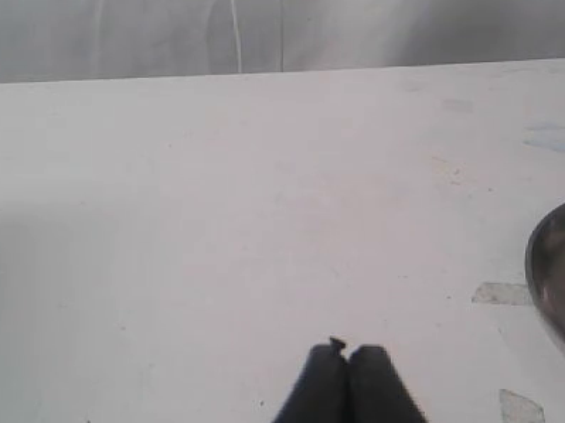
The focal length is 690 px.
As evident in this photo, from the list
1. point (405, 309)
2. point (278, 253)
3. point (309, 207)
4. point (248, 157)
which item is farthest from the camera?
point (248, 157)

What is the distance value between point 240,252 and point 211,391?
0.121m

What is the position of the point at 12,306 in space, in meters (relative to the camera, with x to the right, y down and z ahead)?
(-0.152, 0.054, 0.411)

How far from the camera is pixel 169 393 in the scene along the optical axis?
13.76 inches

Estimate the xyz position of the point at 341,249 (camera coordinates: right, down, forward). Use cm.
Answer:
(3.9, 2.5, 45.4)

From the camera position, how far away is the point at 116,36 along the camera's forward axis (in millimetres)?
770

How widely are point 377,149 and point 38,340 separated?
0.310 m

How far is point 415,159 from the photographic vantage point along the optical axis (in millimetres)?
562

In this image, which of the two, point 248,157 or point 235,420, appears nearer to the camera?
point 235,420

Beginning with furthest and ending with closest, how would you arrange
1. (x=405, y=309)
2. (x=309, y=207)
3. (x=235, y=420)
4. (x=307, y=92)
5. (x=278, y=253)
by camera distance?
1. (x=307, y=92)
2. (x=309, y=207)
3. (x=278, y=253)
4. (x=405, y=309)
5. (x=235, y=420)

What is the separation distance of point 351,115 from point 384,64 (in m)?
0.198

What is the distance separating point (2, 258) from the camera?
1.483ft

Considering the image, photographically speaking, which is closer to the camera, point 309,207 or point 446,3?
point 309,207

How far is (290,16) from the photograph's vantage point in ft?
2.540

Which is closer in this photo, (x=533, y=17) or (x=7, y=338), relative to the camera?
(x=7, y=338)

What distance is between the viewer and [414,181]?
53.0cm

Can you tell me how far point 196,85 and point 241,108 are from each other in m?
0.077

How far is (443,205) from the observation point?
0.499m

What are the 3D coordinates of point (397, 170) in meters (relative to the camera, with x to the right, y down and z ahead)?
(0.091, -0.033, 0.546)

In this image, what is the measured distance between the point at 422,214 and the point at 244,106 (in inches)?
9.45

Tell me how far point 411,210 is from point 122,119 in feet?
0.942

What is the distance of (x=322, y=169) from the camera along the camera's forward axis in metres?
0.550

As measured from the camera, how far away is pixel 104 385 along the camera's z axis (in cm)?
35.6
